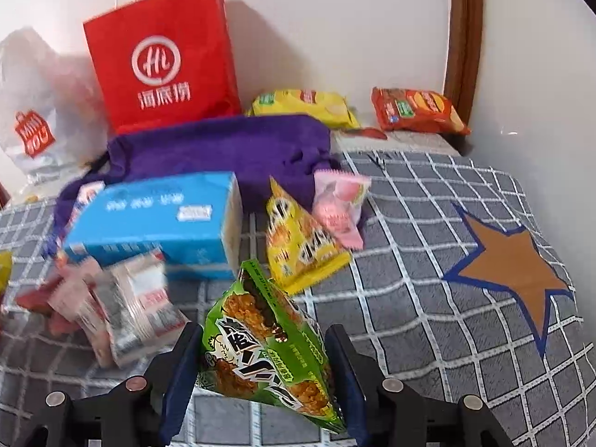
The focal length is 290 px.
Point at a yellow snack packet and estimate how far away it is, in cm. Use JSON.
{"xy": [303, 254], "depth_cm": 21.7}
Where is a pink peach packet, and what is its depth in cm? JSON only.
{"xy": [339, 192], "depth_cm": 24.6}
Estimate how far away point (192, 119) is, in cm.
42.3
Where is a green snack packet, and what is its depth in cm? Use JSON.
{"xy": [262, 348], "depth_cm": 8.5}
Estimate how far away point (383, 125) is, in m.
0.432
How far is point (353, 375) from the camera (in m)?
0.077
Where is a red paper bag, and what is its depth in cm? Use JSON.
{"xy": [162, 59], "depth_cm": 34.5}
